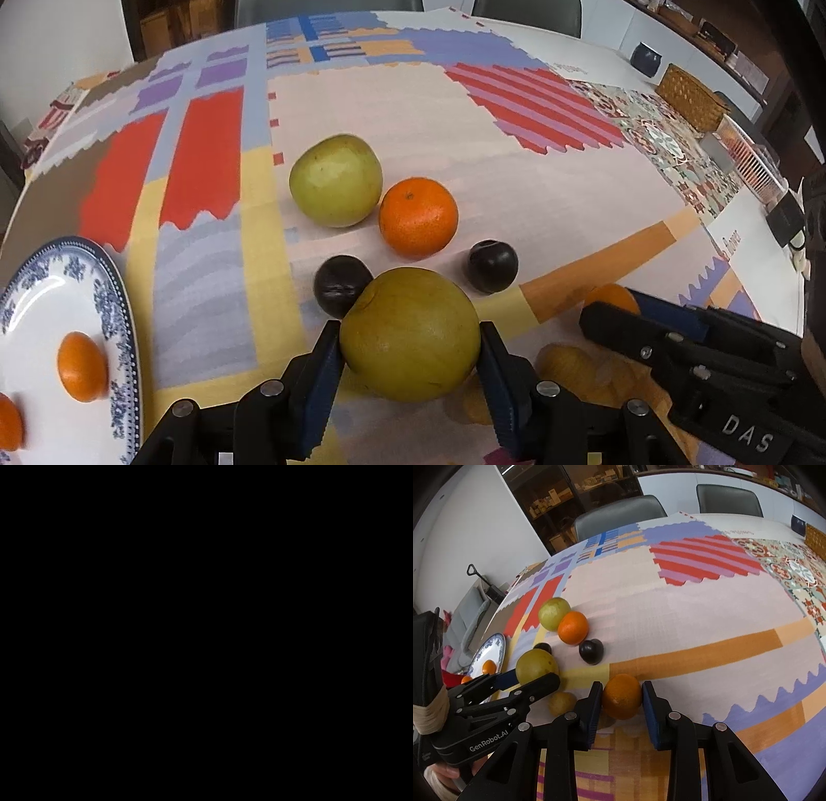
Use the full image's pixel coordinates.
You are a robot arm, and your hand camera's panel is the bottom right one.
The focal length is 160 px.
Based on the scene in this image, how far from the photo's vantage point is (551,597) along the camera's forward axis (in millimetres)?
309

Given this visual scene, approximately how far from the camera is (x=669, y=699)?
12.7 centimetres

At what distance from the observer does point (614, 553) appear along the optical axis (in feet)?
1.09

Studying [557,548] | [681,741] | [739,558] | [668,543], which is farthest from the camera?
[557,548]

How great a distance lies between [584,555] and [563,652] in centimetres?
32.3

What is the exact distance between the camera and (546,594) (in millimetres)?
328

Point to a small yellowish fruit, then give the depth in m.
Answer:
(561, 702), 0.134 m

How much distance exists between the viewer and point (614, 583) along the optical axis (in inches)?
9.89

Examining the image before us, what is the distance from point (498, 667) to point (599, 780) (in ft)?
0.81

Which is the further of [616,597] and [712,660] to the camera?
[616,597]

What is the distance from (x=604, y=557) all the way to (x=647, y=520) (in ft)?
1.02

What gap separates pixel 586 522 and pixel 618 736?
700 millimetres

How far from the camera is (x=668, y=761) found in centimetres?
9.8

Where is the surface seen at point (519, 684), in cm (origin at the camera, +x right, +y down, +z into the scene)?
(-15.1, 6.1, 19.4)

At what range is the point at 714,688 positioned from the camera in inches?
4.63

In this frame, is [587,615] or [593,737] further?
[587,615]

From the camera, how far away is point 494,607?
1564mm

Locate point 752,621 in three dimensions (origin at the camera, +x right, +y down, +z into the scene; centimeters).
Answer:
(14.7, -2.4, 13.5)

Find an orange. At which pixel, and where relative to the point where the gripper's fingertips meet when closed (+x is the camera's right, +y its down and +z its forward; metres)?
[621, 696], offset (-0.001, 0.000, -0.025)
